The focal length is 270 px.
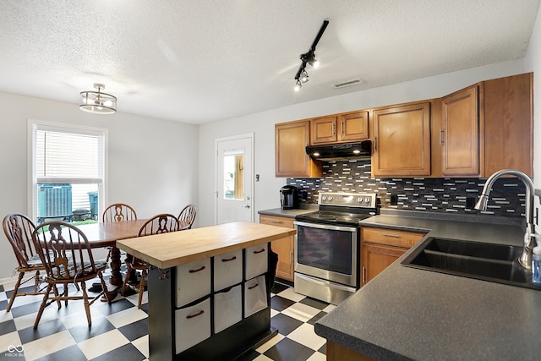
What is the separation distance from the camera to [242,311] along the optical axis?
1.97 m

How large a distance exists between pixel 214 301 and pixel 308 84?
7.87 ft

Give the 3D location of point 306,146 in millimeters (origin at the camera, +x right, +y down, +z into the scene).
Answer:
(436, -410, 3283)

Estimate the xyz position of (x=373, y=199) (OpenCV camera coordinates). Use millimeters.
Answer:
(1147, 208, 3021)

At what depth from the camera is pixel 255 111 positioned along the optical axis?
168 inches

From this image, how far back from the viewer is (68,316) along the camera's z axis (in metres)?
2.49

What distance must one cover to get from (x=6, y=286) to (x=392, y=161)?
15.1 feet

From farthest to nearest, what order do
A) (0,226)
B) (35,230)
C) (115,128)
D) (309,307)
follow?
(115,128) → (0,226) → (309,307) → (35,230)

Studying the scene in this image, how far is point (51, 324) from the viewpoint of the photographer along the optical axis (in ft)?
7.71

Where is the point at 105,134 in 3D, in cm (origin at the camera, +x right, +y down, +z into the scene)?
(-249, -69, 408)

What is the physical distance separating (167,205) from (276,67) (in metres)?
3.38

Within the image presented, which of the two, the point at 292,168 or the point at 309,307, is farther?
the point at 292,168

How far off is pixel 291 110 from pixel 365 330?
3.50 meters

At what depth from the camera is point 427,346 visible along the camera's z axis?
25.1 inches

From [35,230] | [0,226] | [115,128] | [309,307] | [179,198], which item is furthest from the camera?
[179,198]

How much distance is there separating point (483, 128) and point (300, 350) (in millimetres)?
2161

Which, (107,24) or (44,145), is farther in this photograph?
(44,145)

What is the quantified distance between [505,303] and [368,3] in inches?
65.4

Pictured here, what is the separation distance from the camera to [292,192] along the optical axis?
141 inches

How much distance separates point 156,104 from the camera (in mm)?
3855

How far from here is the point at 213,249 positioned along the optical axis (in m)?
1.58

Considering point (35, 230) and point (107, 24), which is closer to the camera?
point (107, 24)

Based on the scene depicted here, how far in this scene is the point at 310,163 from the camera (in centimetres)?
332
